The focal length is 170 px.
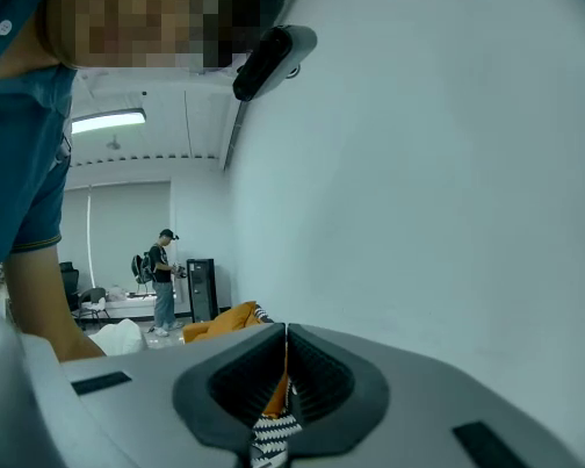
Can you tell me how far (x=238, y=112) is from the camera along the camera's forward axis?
167.0cm

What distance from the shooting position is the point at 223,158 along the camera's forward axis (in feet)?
8.21

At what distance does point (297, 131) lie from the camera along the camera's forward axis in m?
0.71

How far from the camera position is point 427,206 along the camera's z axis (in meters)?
0.28

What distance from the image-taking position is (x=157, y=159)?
240.5 centimetres

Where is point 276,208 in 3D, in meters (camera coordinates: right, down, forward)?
(-0.086, -0.142, 0.958)

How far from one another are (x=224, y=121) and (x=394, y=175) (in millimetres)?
2316

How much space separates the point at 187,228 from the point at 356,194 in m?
2.90

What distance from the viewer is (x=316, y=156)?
1.986ft

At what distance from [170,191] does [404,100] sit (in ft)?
10.87

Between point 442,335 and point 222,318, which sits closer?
point 442,335

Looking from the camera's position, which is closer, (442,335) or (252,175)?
(442,335)

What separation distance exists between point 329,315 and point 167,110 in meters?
2.46

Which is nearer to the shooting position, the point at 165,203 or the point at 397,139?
the point at 397,139

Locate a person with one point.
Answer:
(163, 278)

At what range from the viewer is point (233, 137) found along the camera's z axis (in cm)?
215.8

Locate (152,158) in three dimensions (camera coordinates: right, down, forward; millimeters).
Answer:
(-2339, -1291, 2354)

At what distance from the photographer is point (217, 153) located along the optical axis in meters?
2.69
